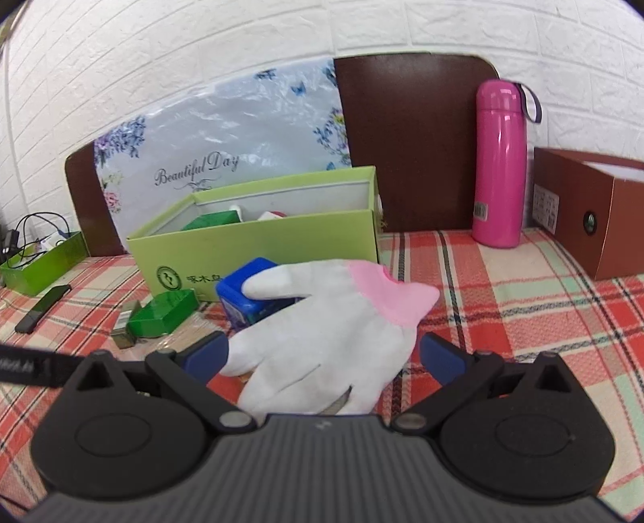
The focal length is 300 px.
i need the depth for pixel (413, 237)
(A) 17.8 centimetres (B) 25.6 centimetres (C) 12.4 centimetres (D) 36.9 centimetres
D
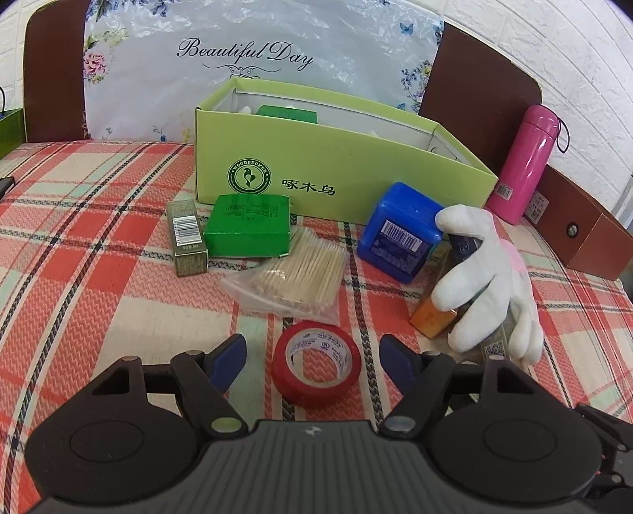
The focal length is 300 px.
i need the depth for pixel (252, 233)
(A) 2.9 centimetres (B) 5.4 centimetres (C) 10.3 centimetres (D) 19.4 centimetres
D
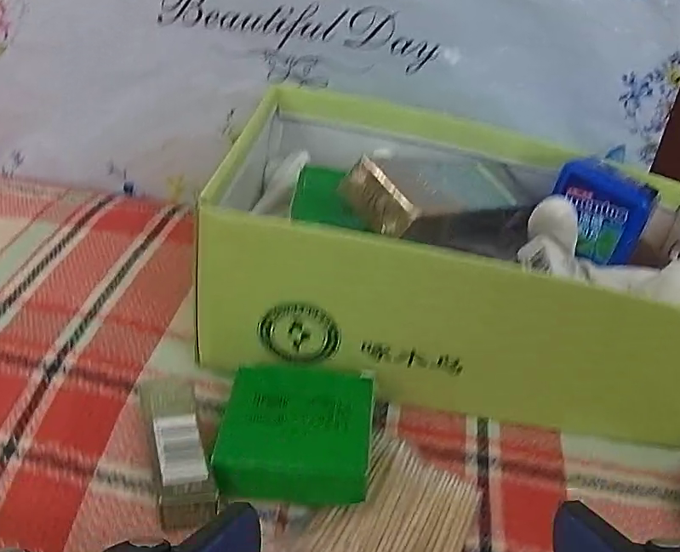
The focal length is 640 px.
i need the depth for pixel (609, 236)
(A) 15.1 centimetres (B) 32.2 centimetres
B
